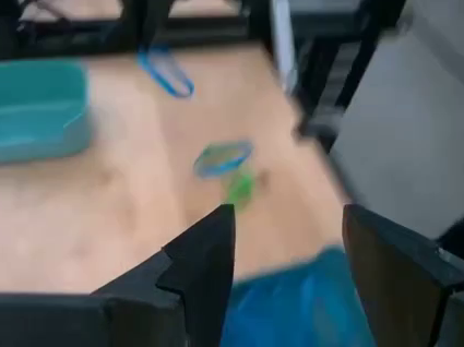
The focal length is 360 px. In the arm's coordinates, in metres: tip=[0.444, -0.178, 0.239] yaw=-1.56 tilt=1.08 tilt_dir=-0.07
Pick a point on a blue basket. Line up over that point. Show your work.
Blue basket: at (295, 313)
Where the gripper would land: below the picture
Error right in the picture ~ 0.055 m
Error up in the picture ~ 0.051 m
Picture right, in the arm's axes = (cos(yaw), sin(yaw)) = (cos(-1.56), sin(-1.56)) = (0.011, -1.000)
Picture up, in the arm's axes = (-sin(yaw), cos(yaw)) = (1.000, 0.011)
Move = error right * picture right + error up * picture up = 0.055 * (0.011, -1.000) + 0.051 * (1.000, 0.011) = (0.052, -0.054) m
New position = tip + move = (0.444, -0.178) + (0.052, -0.054) = (0.496, -0.232) m
Length of the move = sqrt(0.052**2 + (-0.054)**2) = 0.075 m
Lined up to begin with (within 0.02 m)? 0.075 >= 0.02, so no
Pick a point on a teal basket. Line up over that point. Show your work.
Teal basket: at (1, 111)
Where the gripper would land: below the picture
Error right in the picture ~ -0.288 m
Error up in the picture ~ 0.266 m
Picture right, in the arm's axes = (cos(yaw), sin(yaw)) = (cos(-1.56), sin(-1.56)) = (0.011, -1.000)
Picture up, in the arm's axes = (-sin(yaw), cos(yaw)) = (1.000, 0.011)
Move = error right * picture right + error up * picture up = -0.288 * (0.011, -1.000) + 0.266 * (1.000, 0.011) = (0.263, 0.291) m
New position = tip + move = (0.444, -0.178) + (0.263, 0.291) = (0.707, 0.113) m
Length of the move = sqrt(0.263**2 + 0.291**2) = 0.392 m
Lined up to begin with (within 0.02 m)? 0.392 >= 0.02, so no
